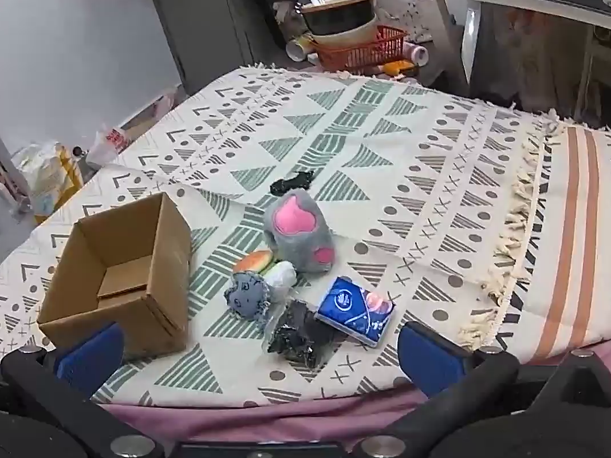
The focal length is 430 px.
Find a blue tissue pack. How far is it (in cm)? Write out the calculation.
Pixel: (350, 308)
Opposite edges: (325, 295), (386, 326)
Size in the image = √((386 − 325)² + (326 − 295)²) = 68 px
Real size ≈ 7.2 cm
Depth = focal length × real size / size in the image = 430 × 7.2 / 68 = 45.5 cm
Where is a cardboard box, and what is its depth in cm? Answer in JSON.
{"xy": [124, 265], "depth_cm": 63.1}
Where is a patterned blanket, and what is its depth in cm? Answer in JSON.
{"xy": [493, 221], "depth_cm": 50.7}
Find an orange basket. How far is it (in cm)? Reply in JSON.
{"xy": [385, 47], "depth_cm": 87.0}
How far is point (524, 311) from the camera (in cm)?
38.6
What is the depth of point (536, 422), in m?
0.053
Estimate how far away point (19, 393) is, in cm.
7.2
